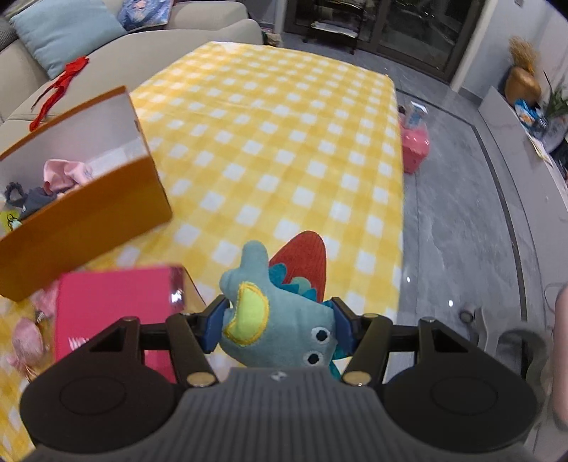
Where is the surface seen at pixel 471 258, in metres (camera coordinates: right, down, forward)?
(0.728, 0.070, 0.822)

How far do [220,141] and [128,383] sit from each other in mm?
404

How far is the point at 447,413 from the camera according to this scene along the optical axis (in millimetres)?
42

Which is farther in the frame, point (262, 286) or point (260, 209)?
point (260, 209)

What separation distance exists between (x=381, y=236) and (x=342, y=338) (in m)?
0.254

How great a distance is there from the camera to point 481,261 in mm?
818

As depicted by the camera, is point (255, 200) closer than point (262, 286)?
No

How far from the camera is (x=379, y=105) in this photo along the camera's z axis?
1.735ft

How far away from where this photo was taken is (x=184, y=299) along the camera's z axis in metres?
0.166

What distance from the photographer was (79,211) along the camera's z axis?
0.710 ft

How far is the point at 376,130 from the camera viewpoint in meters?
0.467

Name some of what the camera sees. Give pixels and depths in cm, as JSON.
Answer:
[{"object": "yellow checked table", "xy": [277, 142], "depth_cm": 41.2}, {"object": "teal plush fish", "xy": [277, 327], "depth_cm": 12.3}, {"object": "orange box", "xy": [85, 213], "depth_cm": 22.4}, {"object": "red cube box", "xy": [117, 302], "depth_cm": 15.3}]

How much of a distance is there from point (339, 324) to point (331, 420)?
0.078 meters

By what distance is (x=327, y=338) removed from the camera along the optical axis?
12.4 centimetres

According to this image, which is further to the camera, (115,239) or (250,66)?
(250,66)

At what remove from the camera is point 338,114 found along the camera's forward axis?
480mm

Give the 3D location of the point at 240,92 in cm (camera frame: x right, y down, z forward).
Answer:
(-8.2, -30.7, 49.0)

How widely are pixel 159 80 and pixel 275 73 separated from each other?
0.285 meters
